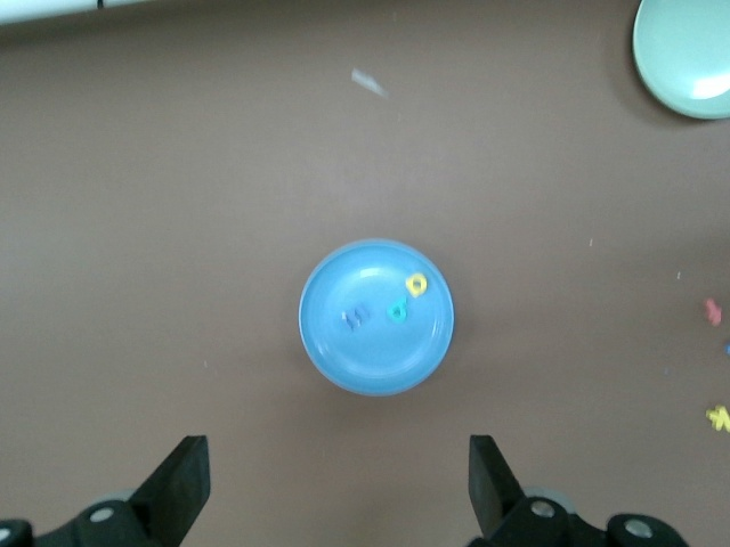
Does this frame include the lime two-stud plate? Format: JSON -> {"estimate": false}
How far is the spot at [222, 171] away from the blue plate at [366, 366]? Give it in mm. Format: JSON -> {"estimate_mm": 318}
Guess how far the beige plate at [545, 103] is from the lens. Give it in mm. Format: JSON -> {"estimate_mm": null}
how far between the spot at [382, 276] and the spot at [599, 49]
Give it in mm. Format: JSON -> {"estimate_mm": 399}
